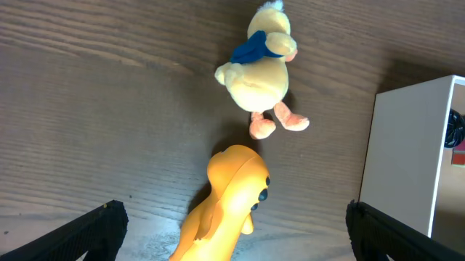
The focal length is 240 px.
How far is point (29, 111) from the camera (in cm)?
26.6
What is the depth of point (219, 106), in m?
0.292
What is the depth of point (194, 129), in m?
0.288
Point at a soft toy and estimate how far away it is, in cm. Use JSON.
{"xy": [254, 77], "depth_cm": 23.5}
